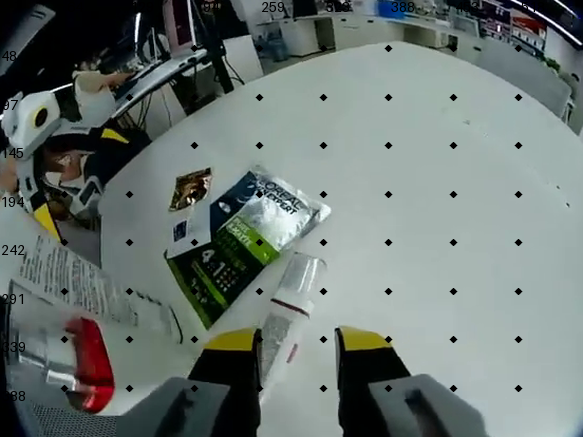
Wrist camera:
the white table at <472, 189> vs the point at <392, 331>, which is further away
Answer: the white table at <472, 189>
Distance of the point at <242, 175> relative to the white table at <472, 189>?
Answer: 10.8 inches
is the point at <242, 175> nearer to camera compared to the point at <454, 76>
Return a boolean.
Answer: true
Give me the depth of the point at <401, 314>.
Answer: 5.6 inches
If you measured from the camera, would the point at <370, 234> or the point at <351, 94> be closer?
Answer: the point at <370, 234>
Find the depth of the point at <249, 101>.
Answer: 16.1 inches
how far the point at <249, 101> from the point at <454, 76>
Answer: 20.4 inches
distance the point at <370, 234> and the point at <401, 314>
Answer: 2.9 inches
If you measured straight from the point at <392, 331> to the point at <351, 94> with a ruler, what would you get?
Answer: 14.6 inches
